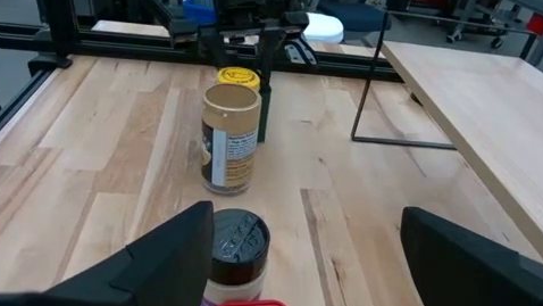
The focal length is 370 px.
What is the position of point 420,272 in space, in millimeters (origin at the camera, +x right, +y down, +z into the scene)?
(38, 31, 93)

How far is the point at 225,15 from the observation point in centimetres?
46.0

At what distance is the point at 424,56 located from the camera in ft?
1.438

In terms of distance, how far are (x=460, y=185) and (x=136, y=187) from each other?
1.335ft

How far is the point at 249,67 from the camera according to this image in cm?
69.2

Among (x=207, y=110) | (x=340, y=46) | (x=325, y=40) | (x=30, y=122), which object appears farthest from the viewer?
(x=325, y=40)

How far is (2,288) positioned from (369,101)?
22.22 inches

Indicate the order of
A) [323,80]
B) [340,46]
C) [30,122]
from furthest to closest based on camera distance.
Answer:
[340,46], [323,80], [30,122]

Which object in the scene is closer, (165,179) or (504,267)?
(504,267)

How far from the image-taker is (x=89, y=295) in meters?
0.056

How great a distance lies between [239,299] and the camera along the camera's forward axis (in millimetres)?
227

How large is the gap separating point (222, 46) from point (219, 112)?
163 millimetres

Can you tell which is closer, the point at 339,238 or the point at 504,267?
the point at 504,267

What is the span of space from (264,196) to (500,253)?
1.153 ft

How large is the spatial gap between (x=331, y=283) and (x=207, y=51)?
32.0 cm

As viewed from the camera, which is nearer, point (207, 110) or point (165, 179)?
point (207, 110)

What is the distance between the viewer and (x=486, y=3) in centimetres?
379.9

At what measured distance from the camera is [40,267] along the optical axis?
31.1 cm

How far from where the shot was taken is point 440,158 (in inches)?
20.91

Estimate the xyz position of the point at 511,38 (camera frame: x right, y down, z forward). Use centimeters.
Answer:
(257.8, -123.2, 390.9)

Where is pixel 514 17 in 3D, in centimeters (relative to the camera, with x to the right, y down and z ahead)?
(238.2, -132.8, 357.8)

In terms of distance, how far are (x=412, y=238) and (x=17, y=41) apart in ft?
2.427

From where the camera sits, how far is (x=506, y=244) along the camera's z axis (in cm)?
40.8
